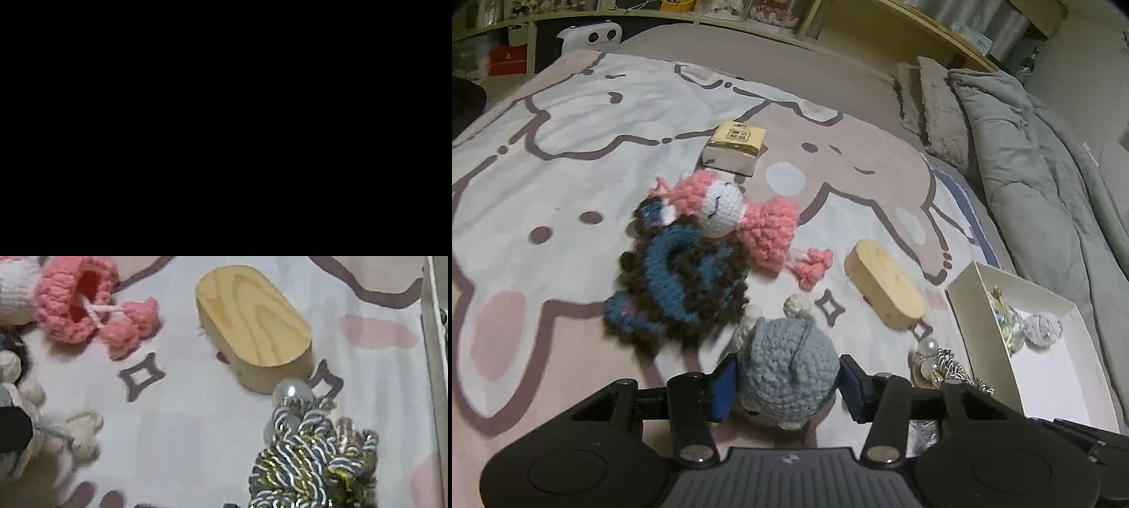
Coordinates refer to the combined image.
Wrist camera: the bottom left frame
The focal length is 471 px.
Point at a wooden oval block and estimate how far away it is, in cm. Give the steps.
Location: (254, 326)
Endpoints: (219, 351), (290, 302)
Size in the image = √((290 − 219)² + (351 − 302)²) = 86 px
Real size ≈ 4.8 cm
Distance = focal length × real size / size in the image = 471 × 4.8 / 86 = 26.3 cm
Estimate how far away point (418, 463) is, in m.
0.207
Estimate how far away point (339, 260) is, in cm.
29.8
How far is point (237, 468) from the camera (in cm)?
21.5
